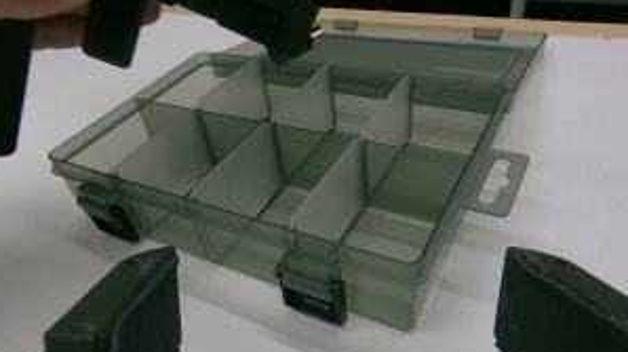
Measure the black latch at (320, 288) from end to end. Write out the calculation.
Physical size ≈ 2.5 cm
Edge pixels: (281, 280), (344, 294)
Size in the image = √((344 - 281)² + (294 - 280)²) = 65 px
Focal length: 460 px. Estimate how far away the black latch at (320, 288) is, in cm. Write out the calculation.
Depth = focal length × physical size / size in the image = 460 × 2.5 / 65 = 17.7 cm
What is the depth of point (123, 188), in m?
0.21
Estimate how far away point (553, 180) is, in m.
0.23
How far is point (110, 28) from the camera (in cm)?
15.7
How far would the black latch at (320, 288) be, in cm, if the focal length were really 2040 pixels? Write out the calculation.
Depth = focal length × physical size / size in the image = 2040 × 2.5 / 65 = 78.5 cm
